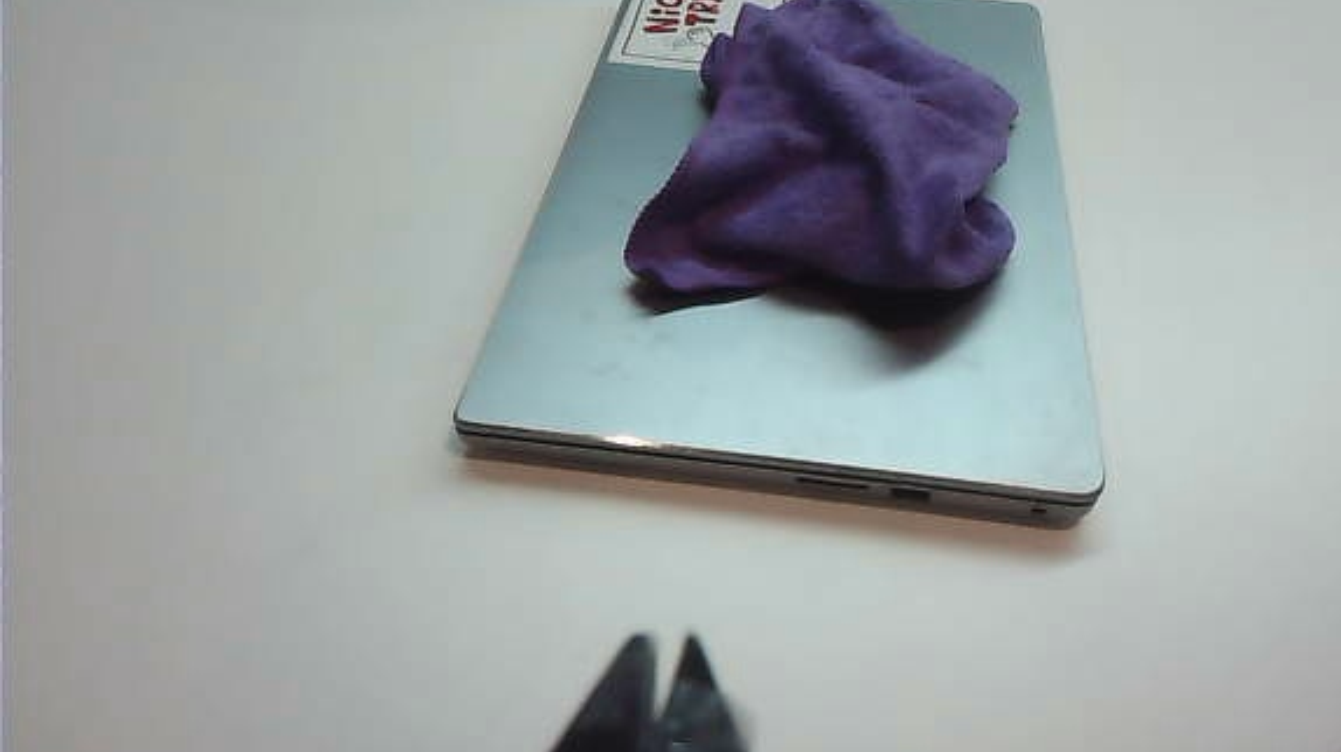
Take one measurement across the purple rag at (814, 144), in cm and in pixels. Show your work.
Real size ≈ 13.8 cm
Edges: (688, 147), (1010, 140)
Size in the image = sqrt((1010 - 688)^2 + (147 - 140)^2) = 322 px
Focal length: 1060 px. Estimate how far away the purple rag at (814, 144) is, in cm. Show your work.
Depth = focal length * real size / size in the image = 1060 * 13.8 / 322 = 45.4 cm
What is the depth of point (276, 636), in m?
0.330
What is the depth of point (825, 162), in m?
0.426
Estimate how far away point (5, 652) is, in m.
0.322
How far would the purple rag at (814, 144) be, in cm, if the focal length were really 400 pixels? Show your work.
Depth = focal length * real size / size in the image = 400 * 13.8 / 322 = 17.1 cm
